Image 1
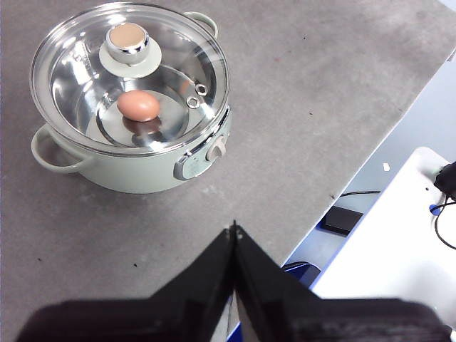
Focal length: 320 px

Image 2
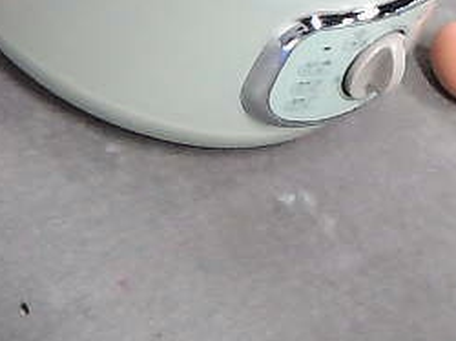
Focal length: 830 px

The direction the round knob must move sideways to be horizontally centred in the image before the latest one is right.
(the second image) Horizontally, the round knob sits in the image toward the right.
